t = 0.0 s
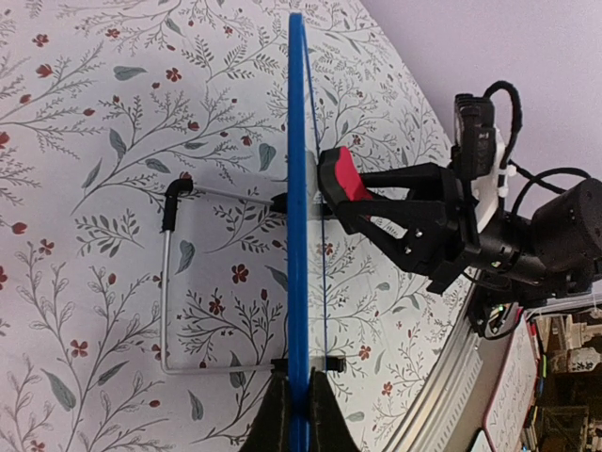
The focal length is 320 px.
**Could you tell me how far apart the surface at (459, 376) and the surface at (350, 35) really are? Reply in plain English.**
Estimated: 59.5 cm.

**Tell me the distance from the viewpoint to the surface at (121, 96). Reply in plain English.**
Depth: 23.9 cm.

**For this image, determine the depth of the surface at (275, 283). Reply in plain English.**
The camera is 28.5 cm from the surface at (275, 283).

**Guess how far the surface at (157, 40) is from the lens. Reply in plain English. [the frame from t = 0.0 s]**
About 27.1 cm from the camera.

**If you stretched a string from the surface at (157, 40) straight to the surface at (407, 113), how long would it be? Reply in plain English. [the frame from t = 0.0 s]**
Just about 41.8 cm.

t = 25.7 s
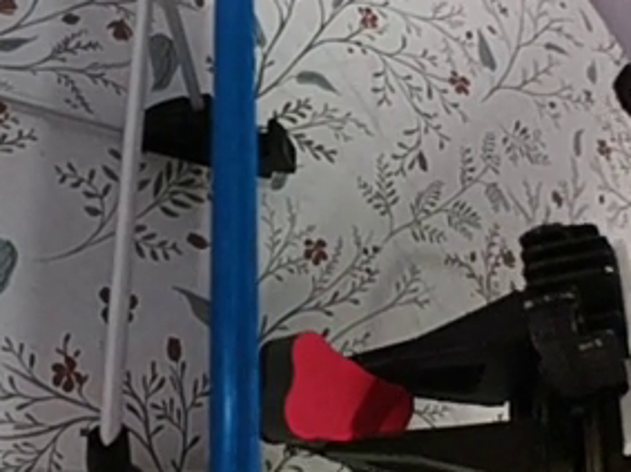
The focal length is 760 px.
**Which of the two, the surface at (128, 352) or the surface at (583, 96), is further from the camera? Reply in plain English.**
The surface at (583, 96) is deeper.

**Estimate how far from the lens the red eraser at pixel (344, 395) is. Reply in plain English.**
About 26.9 cm from the camera.

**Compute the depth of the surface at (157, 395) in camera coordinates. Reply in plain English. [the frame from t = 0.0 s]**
It's roughly 20.0 cm from the lens.

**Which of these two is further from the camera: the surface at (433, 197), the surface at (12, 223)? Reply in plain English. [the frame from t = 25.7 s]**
The surface at (433, 197).

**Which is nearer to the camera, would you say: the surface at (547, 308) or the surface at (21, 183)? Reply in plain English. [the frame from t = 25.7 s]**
The surface at (547, 308) sits closer.

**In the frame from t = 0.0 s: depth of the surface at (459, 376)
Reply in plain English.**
42.7 cm.

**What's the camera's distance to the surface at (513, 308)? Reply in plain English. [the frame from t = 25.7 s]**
26.9 cm from the camera.

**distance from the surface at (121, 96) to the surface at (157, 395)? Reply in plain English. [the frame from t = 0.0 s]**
Best guess: 24.8 cm.

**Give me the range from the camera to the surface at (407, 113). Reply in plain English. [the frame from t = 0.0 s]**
Roughly 51.9 cm.

